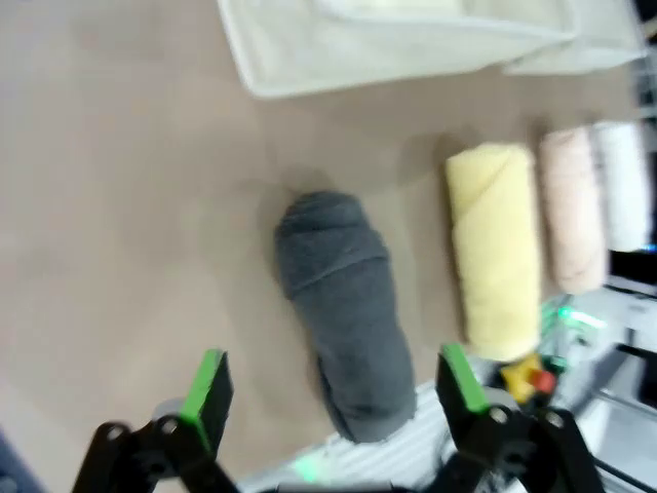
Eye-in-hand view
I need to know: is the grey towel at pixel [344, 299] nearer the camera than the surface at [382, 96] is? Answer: Yes.
